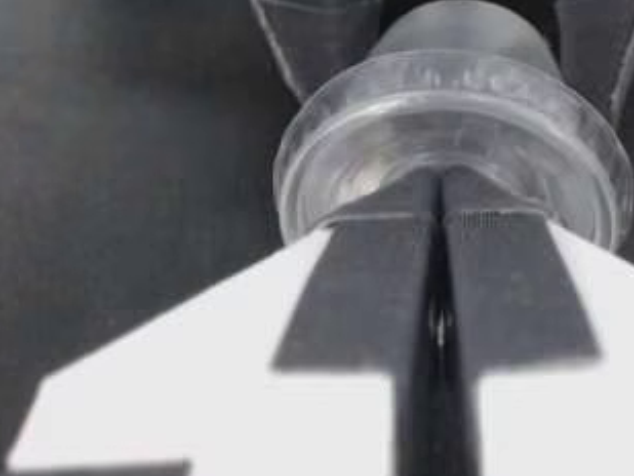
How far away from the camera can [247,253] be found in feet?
0.618

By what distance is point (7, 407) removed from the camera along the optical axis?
7.15 inches

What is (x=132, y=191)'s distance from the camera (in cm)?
19.4

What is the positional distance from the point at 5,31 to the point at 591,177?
0.356 feet

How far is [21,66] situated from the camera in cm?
20.4

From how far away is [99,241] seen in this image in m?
0.191

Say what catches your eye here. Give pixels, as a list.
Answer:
- cup [454, 148]

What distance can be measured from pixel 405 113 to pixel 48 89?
8.4 cm

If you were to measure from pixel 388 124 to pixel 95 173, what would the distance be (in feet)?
0.236

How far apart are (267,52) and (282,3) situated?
0.047 metres

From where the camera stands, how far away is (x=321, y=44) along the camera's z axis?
15.7 cm

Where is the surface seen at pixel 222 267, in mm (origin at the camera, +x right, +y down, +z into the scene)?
(-13, 4, 188)

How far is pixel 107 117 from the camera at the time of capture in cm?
20.0

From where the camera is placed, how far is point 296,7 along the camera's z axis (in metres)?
0.156

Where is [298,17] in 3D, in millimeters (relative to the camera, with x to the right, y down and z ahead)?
(-2, -26, 156)
